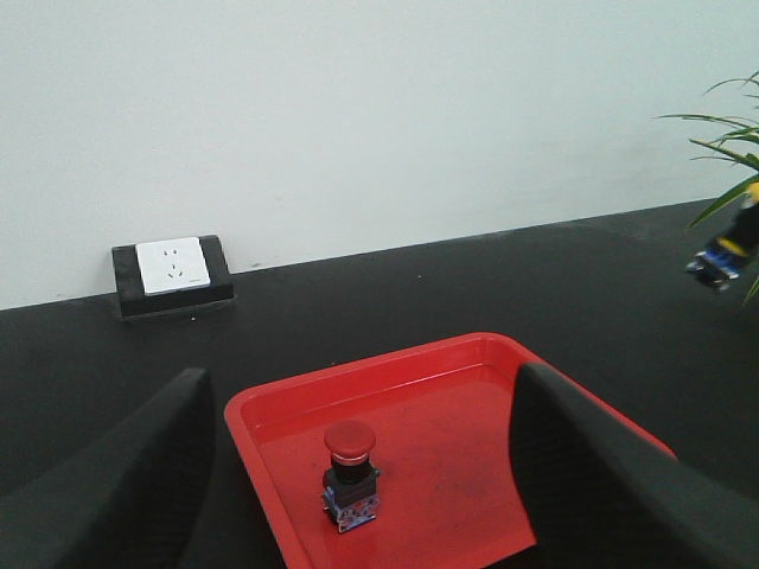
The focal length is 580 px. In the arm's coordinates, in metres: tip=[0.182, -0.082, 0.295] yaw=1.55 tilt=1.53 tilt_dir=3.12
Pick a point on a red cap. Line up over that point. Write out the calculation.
Red cap: at (349, 439)
Where the gripper would land: below the image
Offset right in the image ≈ -0.004 m
Offset up in the image ≈ 0.244 m
Image right, in the arm's axes = (cos(yaw), sin(yaw)) = (cos(1.55), sin(1.55)) = (0.021, 1.000)
Image up, in the arm's axes = (-sin(yaw), cos(yaw)) = (-1.000, 0.021)
Move = offset right · image right + offset up · image up = -0.004 · (0.021, 1.000) + 0.244 · (-1.000, 0.021) = (-0.244, 0.001) m
Target = tip + move = (0.182, -0.082) + (-0.244, 0.001) = (-0.062, -0.081) m
Length of the move = √((-0.244)² + 0.001²) = 0.244 m
Already lined up (within 0.02 m)? 0.244 ≥ 0.02, so no
